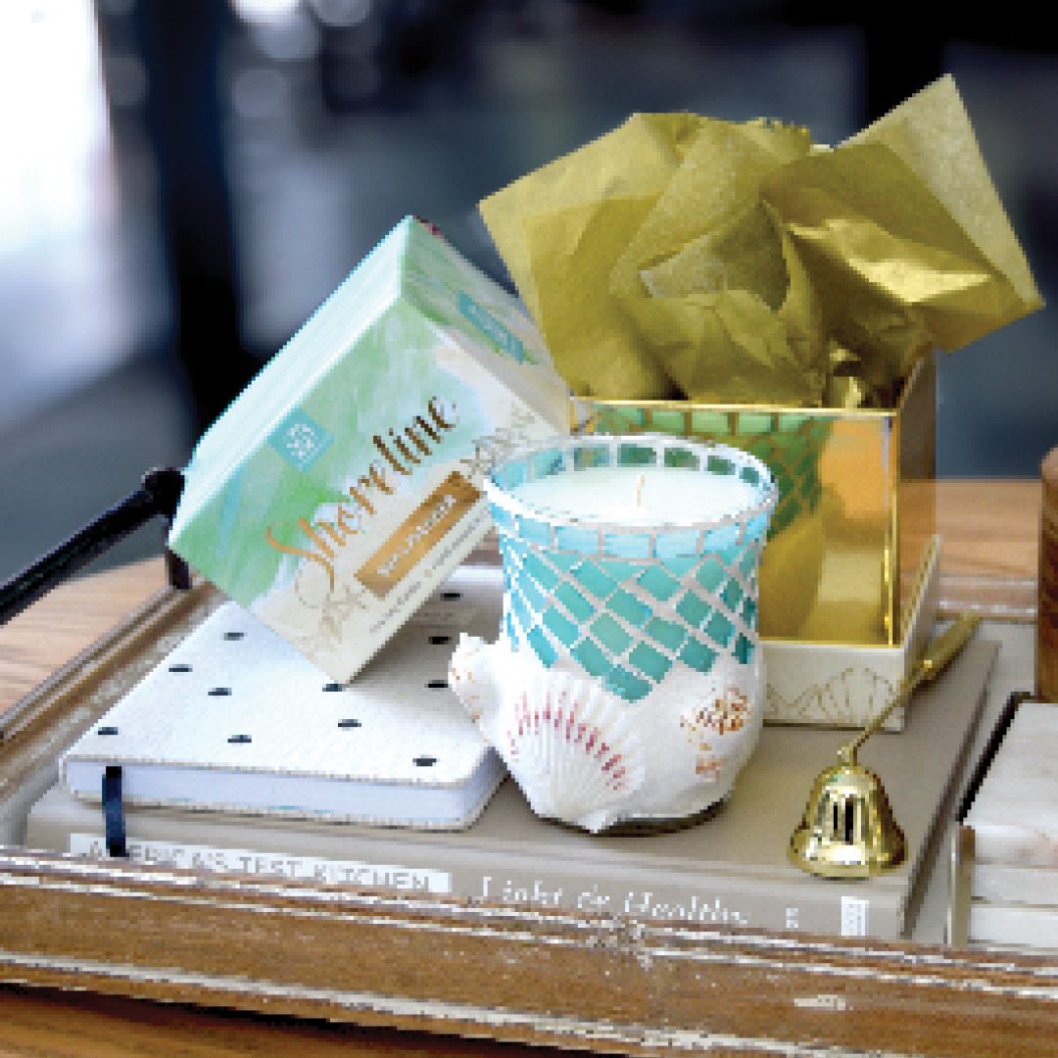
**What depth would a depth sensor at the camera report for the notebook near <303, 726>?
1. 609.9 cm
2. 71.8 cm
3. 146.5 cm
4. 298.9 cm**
2

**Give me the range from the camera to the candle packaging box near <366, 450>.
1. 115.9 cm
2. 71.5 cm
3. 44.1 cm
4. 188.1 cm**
2

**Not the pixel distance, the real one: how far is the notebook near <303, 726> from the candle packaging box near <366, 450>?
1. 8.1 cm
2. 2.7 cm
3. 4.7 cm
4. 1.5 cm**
1

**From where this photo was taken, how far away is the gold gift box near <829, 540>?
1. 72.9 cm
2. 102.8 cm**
1

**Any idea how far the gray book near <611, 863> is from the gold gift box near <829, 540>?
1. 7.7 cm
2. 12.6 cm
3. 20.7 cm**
2

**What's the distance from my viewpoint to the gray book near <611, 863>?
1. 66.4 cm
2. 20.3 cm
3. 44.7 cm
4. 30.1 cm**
1

